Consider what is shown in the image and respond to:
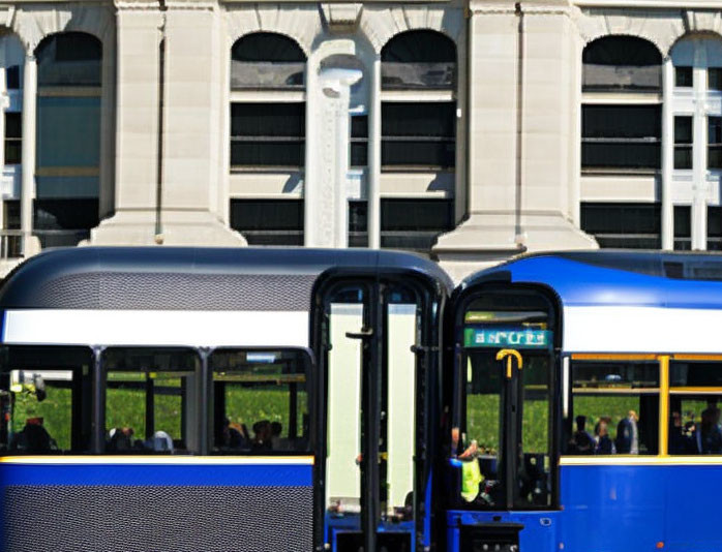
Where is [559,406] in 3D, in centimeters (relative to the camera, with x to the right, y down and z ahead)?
(208, 138, 2065)

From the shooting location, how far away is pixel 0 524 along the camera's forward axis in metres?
19.9

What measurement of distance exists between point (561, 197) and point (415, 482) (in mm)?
30694

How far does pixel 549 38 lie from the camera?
5052cm

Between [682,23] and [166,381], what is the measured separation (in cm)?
3444

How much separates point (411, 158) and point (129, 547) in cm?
3277

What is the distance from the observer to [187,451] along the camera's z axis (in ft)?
65.9

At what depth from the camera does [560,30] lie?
5051cm

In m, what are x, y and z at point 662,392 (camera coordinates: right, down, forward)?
(3.22, 1.24, 20.96)

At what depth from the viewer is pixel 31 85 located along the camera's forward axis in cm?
5310

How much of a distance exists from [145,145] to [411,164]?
22.9 ft

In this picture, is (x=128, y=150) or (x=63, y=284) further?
(x=128, y=150)

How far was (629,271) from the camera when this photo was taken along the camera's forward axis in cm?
2120

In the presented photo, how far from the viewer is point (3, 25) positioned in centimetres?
5278

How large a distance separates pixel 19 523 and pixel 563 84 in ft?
108

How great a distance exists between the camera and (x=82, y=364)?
20.0 metres

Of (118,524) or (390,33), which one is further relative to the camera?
(390,33)

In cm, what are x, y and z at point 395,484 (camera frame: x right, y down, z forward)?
(36, 214, 2025)

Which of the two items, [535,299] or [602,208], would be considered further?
[602,208]

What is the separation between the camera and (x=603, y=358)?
68.3 ft

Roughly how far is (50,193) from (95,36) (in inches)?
173
